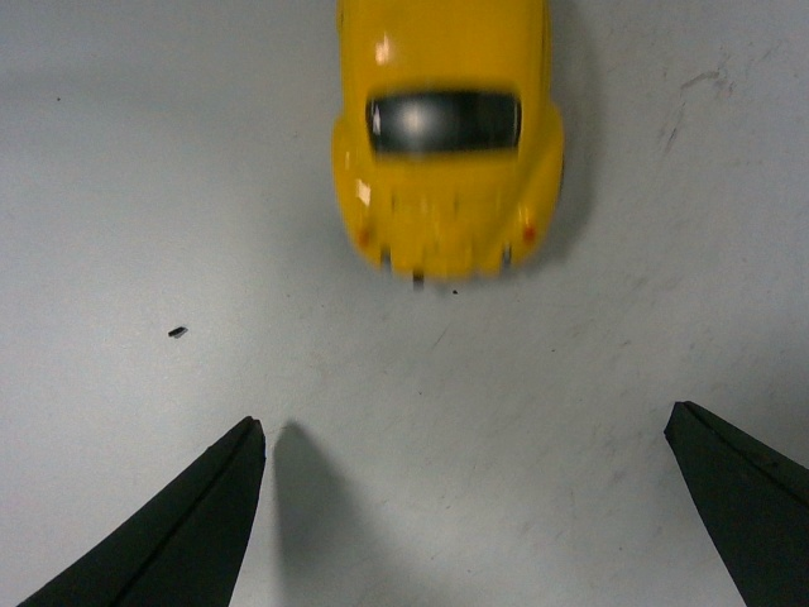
depth of the toy at (448,139)
(in cm)
8.7 centimeters

As seen by the hand camera, should the hand move up or down to line up on the toy at (448,139)?
up

